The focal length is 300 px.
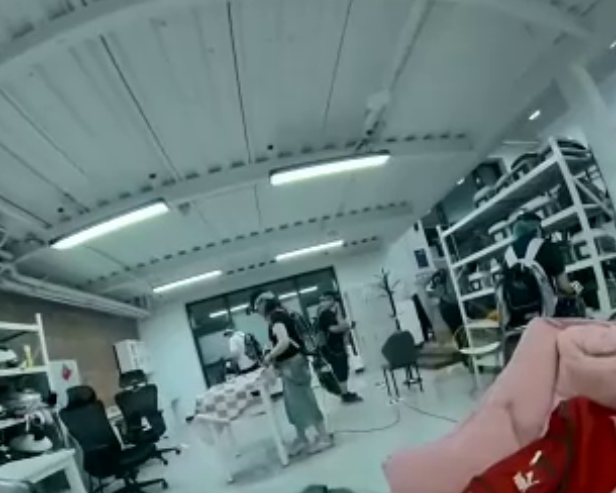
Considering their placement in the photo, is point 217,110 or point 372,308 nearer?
point 217,110

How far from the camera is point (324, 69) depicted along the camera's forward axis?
7.845 feet

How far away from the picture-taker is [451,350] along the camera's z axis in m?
4.36

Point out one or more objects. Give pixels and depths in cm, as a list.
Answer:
- red backpack [548,465]: 45.3 cm

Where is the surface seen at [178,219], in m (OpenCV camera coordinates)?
(-1.614, -0.391, 3.847)

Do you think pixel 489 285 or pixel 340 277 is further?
pixel 340 277

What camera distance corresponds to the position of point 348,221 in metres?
5.21

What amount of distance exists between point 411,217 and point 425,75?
2.89 m

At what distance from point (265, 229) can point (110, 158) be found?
273.7 cm

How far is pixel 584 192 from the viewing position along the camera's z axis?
2013 mm

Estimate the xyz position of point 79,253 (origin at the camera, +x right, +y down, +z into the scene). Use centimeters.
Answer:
(-301.9, -7.3, 367.5)

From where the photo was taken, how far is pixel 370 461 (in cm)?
189.9

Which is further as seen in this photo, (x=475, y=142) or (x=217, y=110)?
(x=475, y=142)

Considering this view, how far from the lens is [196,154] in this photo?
291.5 centimetres

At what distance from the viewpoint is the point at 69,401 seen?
2.18m

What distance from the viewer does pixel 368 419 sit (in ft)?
9.46

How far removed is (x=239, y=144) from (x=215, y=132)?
295 mm

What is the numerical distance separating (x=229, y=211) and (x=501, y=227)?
324.6 cm
